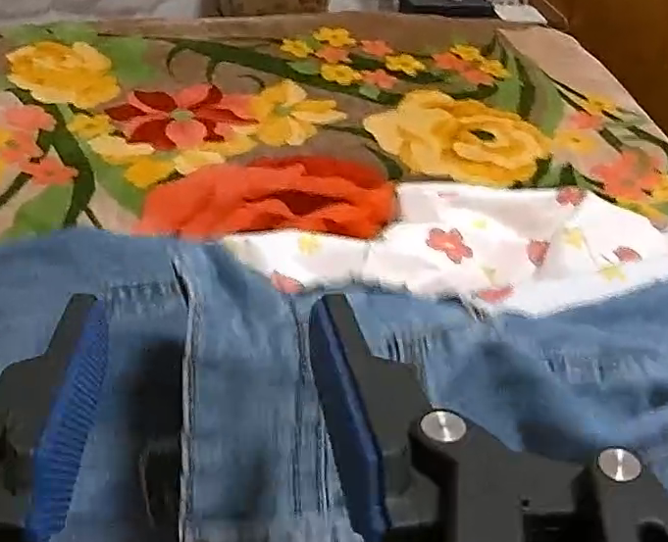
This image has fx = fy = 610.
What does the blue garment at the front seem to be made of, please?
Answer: Denim fabric
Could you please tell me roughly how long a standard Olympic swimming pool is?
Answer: A standard Olympic swimming pool is 50 metres long.
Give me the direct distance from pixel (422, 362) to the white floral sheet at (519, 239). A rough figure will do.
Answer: 0.50 m
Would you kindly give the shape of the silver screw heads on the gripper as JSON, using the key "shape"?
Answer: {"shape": "round"}
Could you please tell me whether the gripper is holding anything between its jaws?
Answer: No, the gripper's jaws are open and nothing is gripped between them.
